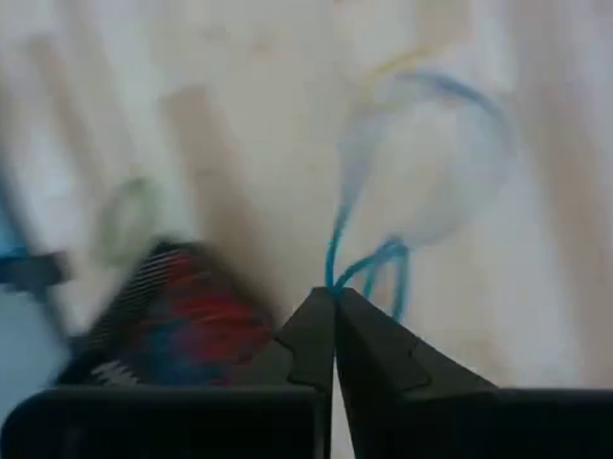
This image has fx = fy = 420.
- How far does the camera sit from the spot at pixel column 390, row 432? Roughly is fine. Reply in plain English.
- About 6 centimeters.
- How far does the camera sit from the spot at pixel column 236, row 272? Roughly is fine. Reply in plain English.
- About 30 centimeters.
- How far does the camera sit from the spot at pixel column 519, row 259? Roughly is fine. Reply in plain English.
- About 27 centimeters.
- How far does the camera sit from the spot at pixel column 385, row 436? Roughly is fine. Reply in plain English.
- About 7 centimeters.
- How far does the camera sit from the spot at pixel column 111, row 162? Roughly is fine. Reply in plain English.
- About 30 centimeters.
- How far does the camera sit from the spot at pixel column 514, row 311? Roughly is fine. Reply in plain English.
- About 28 centimeters.
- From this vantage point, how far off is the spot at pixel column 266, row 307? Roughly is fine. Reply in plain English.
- Approximately 31 centimeters.
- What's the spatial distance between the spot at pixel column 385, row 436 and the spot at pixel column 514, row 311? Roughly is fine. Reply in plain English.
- Looks like 25 centimeters.
